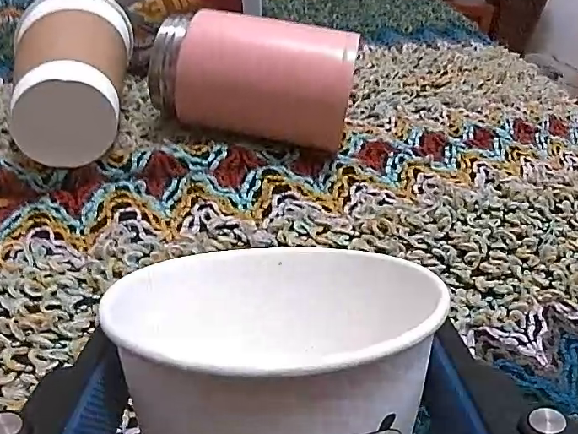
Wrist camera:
### In terms of width, is the pink tumbler larger than 4 centimetres?
Yep

### The pink tumbler is where the white paper cup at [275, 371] needs to go. Does it have to move closer to the camera or farther from the camera?
Farther

### Answer up or down. In the frame, which way is the pink tumbler from the white paper cup?
Up

